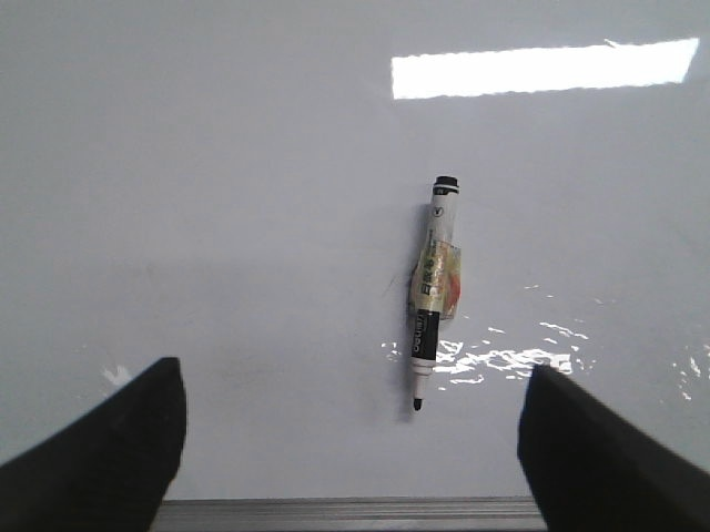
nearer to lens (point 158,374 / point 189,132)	point 158,374
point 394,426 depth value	328 mm
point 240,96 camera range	358 mm
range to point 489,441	326 mm
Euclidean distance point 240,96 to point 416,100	115 mm
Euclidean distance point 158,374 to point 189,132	280 mm
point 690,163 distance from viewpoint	351 mm
